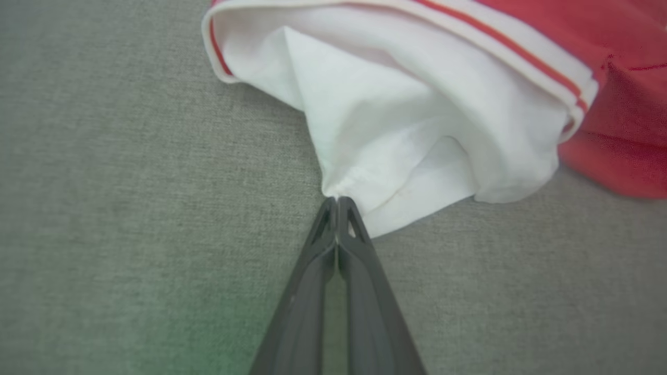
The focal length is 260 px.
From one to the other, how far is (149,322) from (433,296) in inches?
4.08

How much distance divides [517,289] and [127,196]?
16.2cm

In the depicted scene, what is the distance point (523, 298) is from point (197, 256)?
0.133 meters

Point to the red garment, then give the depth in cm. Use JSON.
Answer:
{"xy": [417, 130], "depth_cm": 9.9}

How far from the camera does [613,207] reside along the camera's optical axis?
5.11 inches

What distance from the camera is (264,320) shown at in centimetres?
8.8

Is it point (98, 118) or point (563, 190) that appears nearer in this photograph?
point (98, 118)

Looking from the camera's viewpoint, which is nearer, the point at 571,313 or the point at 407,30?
the point at 407,30

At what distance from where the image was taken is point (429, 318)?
9.6 cm

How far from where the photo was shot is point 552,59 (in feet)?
0.282

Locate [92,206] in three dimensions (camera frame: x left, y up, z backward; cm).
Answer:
(8.8, -0.4, -8.8)

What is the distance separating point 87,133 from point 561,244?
213 mm

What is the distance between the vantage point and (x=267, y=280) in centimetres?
9.1

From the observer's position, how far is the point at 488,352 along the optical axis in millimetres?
96

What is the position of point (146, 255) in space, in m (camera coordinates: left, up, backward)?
(0.067, -0.021, -0.087)

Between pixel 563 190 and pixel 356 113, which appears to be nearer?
pixel 356 113

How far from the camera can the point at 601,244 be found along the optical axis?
4.69 inches

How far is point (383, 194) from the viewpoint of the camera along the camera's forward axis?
0.341 feet
